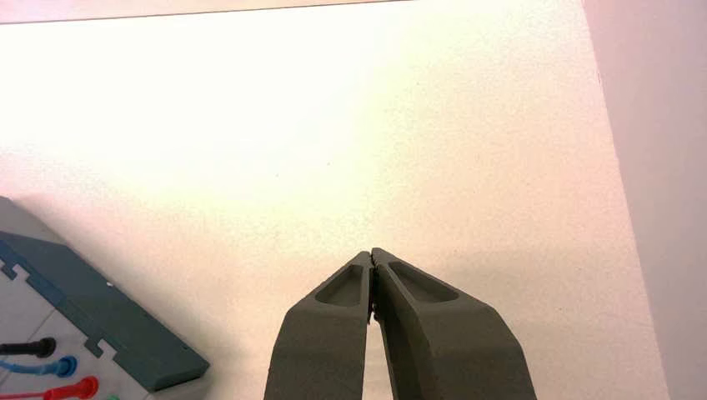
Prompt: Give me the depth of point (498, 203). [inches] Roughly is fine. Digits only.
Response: 13

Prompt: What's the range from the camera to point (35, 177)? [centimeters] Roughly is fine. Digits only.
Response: 40

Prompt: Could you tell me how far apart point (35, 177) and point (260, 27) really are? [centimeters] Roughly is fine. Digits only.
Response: 31

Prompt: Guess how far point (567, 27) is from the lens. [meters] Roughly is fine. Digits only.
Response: 0.39

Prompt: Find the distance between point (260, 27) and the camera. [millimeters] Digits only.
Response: 440

